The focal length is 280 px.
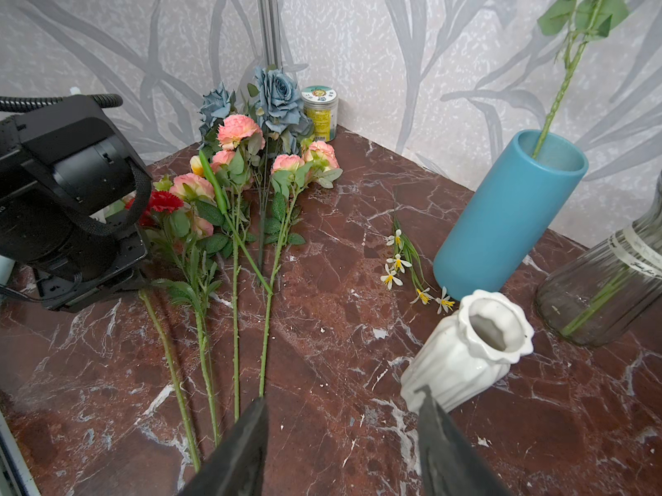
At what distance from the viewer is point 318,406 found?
323 mm

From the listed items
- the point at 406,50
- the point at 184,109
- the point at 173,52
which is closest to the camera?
the point at 406,50

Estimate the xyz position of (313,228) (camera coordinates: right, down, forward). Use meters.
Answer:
(-0.030, -0.031, 0.489)

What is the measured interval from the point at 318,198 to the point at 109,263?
1.087 feet

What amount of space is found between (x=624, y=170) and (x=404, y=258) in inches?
14.46

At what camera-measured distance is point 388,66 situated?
57.4 centimetres

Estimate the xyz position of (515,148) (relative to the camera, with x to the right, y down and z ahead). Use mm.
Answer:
(183, -92, 270)

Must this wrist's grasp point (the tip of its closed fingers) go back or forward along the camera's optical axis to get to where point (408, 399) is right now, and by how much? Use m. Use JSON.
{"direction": "forward", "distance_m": 0.220}

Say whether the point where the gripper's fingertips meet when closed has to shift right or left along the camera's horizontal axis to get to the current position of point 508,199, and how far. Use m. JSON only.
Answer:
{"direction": "right", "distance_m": 0.182}

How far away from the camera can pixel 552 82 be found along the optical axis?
16.75 inches

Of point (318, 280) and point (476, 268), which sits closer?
point (476, 268)

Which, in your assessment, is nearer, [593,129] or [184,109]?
[593,129]

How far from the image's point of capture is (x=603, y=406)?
0.33m

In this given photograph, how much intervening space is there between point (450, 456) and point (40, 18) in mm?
698

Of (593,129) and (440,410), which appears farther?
(593,129)

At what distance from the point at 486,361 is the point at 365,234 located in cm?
31.1

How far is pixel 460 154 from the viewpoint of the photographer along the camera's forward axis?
1.878 ft

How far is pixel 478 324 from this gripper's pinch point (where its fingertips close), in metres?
0.18

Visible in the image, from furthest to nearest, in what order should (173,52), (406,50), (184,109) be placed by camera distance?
1. (184,109)
2. (173,52)
3. (406,50)

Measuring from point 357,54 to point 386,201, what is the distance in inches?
12.38

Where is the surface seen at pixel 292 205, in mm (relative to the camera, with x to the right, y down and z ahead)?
(-67, -69, 492)

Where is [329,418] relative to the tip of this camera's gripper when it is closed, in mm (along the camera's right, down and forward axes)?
(-5, 130, 221)

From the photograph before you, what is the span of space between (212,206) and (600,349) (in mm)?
613

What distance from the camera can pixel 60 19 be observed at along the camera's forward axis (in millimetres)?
451

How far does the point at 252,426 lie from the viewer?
0.08 meters

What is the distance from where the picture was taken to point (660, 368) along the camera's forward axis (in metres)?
0.36

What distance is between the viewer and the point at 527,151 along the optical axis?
0.30 m
